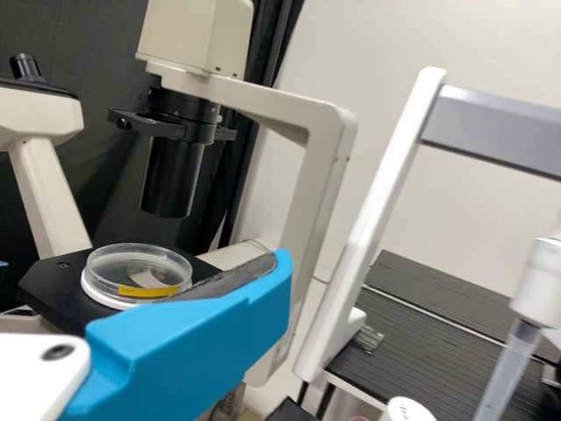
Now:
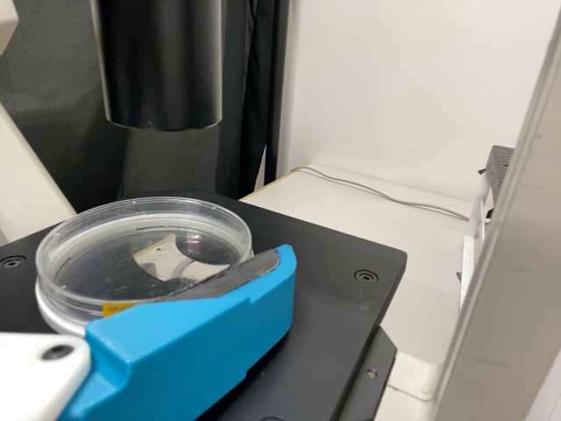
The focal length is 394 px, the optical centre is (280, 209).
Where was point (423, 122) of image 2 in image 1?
[333, 266]
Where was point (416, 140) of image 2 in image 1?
[328, 280]
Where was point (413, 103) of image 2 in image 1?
[327, 251]
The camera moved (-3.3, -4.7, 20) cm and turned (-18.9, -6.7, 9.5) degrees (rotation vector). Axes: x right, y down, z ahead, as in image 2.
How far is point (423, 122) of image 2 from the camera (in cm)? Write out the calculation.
In image 1: (333, 266)
Lens distortion: small
Without the rotation = (333, 266) rotated by (18.9, 6.7, -9.5) degrees = (380, 121)
Parallax in x = 380 − 423 = -43 px
Pixels from centre = 380 − 280 = 100 px
Depth = (focal length × move right − pixels from centre × move ahead) ÷ parallax = (394 × (-3.3) − 100 × 20) ÷ (-43) = (-1300.2 − 2000) ÷ (-43) = -3300.2 ÷ (-43) = 76.7 cm
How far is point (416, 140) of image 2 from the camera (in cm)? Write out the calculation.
In image 1: (328, 280)
Lens distortion: small
Without the rotation = (328, 280) rotated by (18.9, 6.7, -9.5) degrees = (376, 136)
Parallax in x = 376 − 416 = -40 px
Pixels from centre = 376 − 280 = 96 px
Depth = (focal length × move right − pixels from centre × move ahead) ÷ parallax = (394 × (-3.3) − 96 × 20) ÷ (-40) = (-1300.2 − 1920) ÷ (-40) = -3220.2 ÷ (-40) = 80.5 cm
